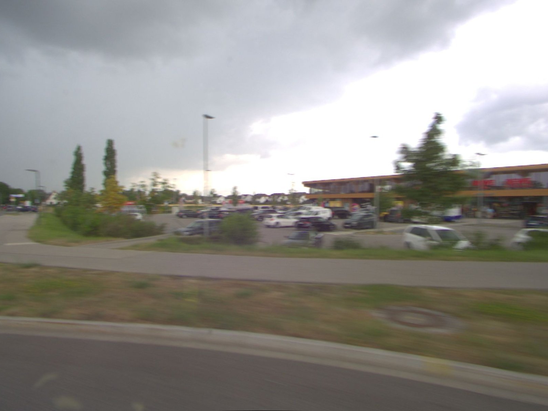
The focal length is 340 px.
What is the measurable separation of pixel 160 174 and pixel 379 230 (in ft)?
75.4

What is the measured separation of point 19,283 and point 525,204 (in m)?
69.0

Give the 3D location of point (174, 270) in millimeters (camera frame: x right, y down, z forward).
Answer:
(-2204, 1374, 7305)

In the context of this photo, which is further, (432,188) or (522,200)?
(522,200)

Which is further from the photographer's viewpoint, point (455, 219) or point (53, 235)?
point (455, 219)

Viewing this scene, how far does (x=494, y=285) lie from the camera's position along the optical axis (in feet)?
21.0

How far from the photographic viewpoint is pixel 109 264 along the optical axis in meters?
8.27

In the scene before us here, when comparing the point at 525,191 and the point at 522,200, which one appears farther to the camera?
the point at 522,200

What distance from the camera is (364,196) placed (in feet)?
238

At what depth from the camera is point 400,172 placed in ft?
46.5

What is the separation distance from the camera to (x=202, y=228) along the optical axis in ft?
77.4

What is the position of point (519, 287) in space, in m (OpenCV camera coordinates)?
(4.36, 1.41, 6.15)

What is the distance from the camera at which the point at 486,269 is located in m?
8.02

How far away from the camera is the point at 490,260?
930 centimetres

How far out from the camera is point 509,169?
56731mm

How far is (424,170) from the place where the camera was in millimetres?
12567

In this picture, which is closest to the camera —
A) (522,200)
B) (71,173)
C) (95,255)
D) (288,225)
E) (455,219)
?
(95,255)

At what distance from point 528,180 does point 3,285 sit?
60.0 metres

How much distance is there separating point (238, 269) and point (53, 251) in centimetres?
689

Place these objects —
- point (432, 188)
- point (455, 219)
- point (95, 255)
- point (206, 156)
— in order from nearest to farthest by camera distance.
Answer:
1. point (95, 255)
2. point (432, 188)
3. point (206, 156)
4. point (455, 219)

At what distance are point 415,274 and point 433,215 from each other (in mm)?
7114

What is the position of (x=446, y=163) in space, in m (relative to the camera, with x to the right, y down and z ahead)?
(6.36, -1.49, 12.80)

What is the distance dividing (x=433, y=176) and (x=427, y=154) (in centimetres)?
80
